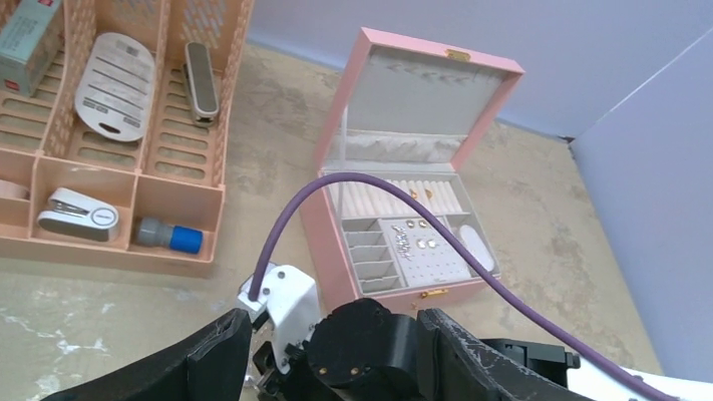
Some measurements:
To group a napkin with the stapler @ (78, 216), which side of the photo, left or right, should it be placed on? left
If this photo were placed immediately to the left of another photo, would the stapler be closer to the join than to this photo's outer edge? no
